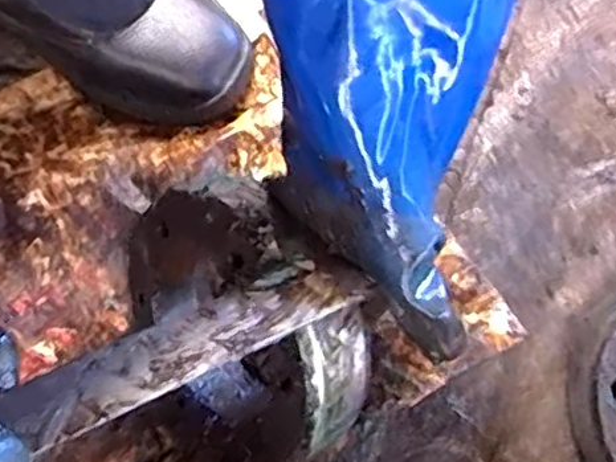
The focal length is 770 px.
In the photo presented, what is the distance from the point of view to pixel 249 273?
377mm

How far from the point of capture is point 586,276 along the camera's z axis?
21.46 inches

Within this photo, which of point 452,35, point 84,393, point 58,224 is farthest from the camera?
point 58,224

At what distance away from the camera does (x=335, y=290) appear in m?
0.364

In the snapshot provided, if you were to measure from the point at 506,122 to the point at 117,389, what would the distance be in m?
0.359

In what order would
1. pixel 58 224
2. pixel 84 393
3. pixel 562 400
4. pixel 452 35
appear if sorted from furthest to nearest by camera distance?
pixel 562 400 → pixel 58 224 → pixel 452 35 → pixel 84 393

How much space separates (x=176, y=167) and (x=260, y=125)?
0.205ft

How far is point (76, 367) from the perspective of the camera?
311mm

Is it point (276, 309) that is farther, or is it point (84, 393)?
point (276, 309)

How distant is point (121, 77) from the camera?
49.8cm

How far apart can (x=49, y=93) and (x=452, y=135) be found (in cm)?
30.2

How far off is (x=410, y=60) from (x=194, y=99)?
20.6cm

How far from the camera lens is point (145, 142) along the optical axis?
1.689 ft

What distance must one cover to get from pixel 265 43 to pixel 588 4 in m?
0.242

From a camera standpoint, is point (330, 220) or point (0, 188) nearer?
point (330, 220)

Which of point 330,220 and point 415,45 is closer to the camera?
point 415,45

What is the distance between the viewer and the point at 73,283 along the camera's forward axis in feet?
1.603

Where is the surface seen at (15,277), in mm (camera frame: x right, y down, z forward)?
(-187, 30, 474)

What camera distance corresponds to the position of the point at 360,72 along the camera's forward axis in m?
0.336

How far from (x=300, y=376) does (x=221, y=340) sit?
60 millimetres

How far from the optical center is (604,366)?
1.625 ft

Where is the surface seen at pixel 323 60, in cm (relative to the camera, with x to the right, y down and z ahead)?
(0.6, -7.5, 33.7)

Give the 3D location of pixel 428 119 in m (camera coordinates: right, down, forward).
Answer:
(0.054, -0.051, 0.354)
